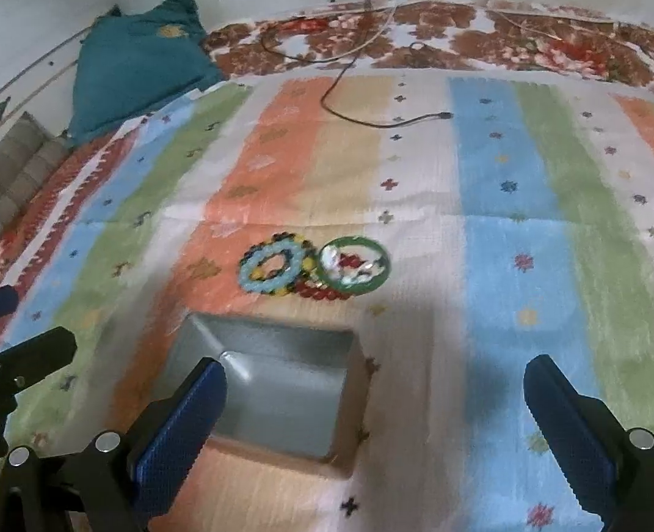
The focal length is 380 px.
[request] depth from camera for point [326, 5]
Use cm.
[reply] Point [326, 5] sits about 86.7 centimetres away.
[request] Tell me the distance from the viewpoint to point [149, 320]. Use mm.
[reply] Maybe 360 millimetres.
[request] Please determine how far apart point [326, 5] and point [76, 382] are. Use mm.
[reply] Somewhere around 1033 millimetres.
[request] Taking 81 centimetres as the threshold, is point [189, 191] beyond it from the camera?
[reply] No.
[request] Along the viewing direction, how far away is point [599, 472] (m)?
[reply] Point [599, 472] sits about 0.055 metres away.
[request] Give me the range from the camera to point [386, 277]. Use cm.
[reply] Depth: 35.1 centimetres.
